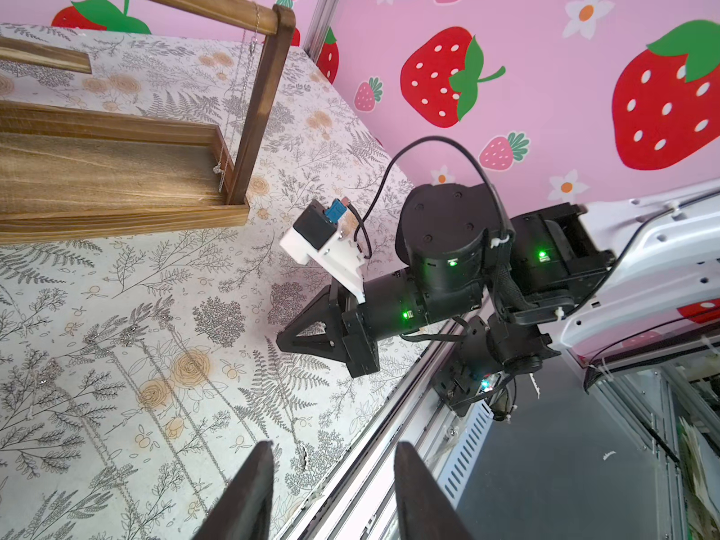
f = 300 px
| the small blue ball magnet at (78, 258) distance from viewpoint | No small blue ball magnet in view. |
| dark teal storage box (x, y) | Not in the image. |
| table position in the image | (60, 327) |
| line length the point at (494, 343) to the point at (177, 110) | 60.3 centimetres. |
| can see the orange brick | No. |
